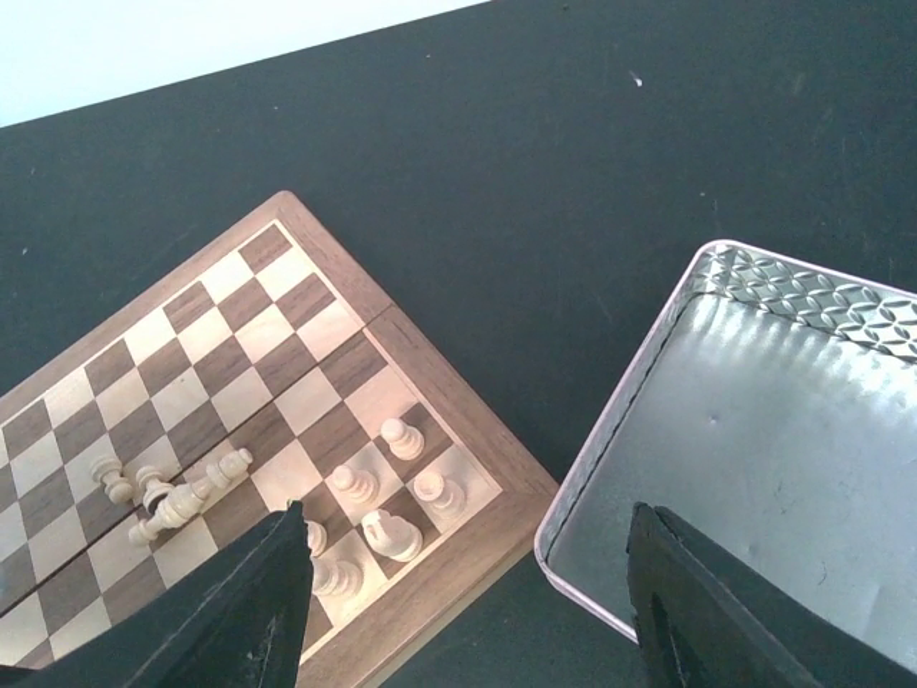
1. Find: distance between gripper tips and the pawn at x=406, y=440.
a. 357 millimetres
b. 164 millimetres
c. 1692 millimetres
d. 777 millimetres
b. 164 millimetres
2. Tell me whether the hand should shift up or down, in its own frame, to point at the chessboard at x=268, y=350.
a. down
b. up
a. down
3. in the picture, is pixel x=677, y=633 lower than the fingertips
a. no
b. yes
b. yes
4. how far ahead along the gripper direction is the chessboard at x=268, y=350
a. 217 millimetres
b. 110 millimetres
a. 217 millimetres
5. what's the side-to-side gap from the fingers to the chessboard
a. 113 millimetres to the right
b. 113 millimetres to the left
b. 113 millimetres to the left
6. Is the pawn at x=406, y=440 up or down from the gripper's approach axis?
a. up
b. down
b. down
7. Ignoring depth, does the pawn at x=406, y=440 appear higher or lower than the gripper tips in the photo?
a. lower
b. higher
b. higher
